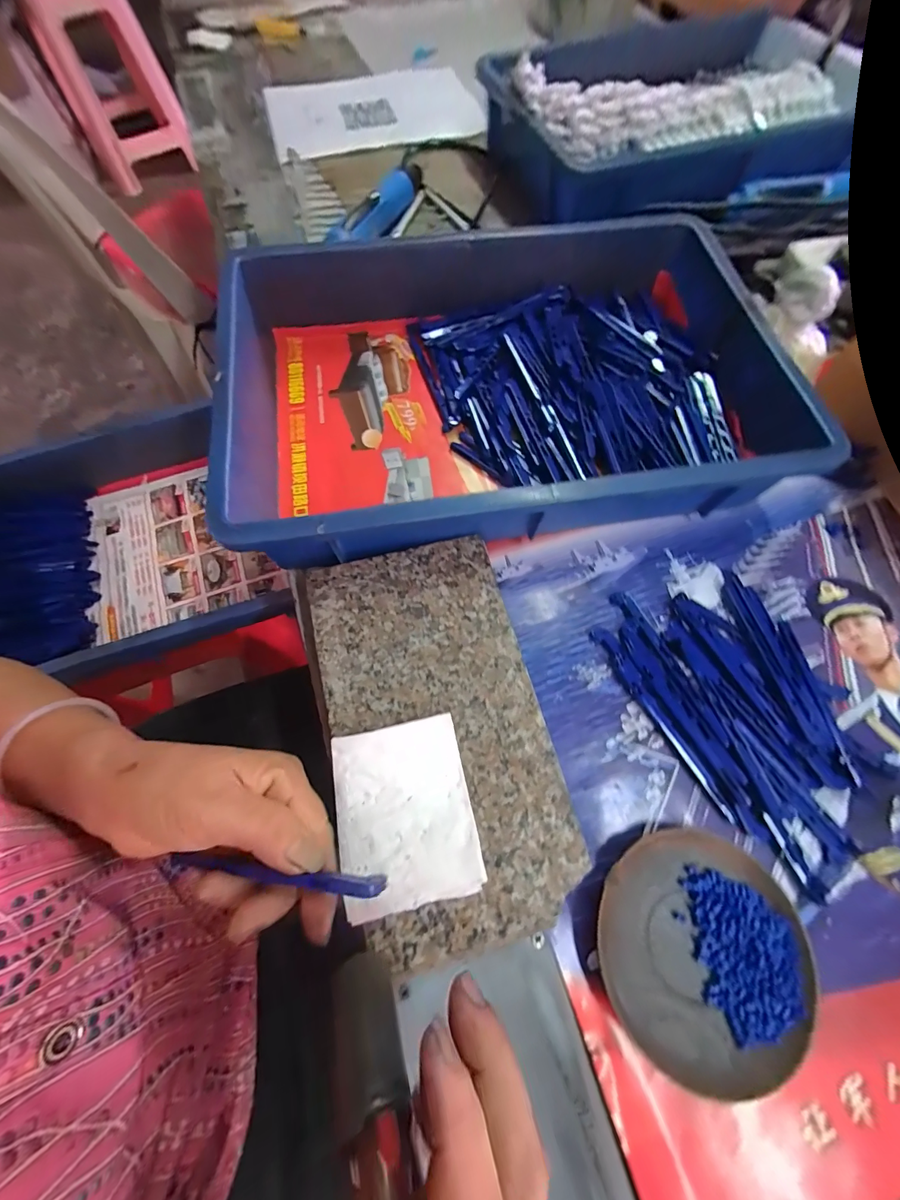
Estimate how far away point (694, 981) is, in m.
0.218
